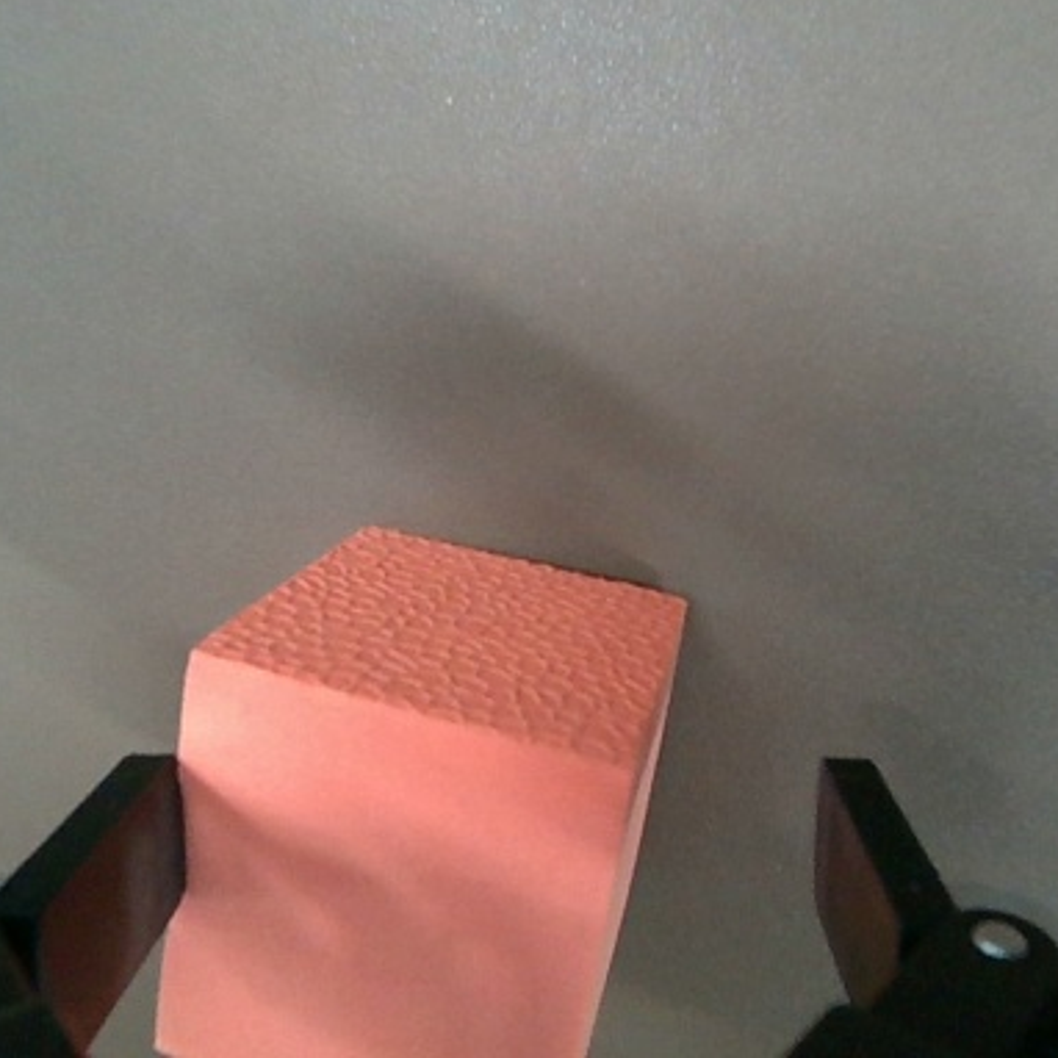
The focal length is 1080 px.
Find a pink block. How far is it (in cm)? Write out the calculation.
Location: (425, 732)
Opposite edges: (184, 774), (632, 864)
Apparent size = √((632 - 184)² + (864 - 774)²) = 457 px
True size ≈ 6.1 cm
Depth = focal length × true size / apparent size = 1080 × 6.1 / 457 = 14.4 cm
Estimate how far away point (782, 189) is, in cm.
17.9
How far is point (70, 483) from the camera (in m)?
0.203
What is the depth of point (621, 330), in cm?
18.7
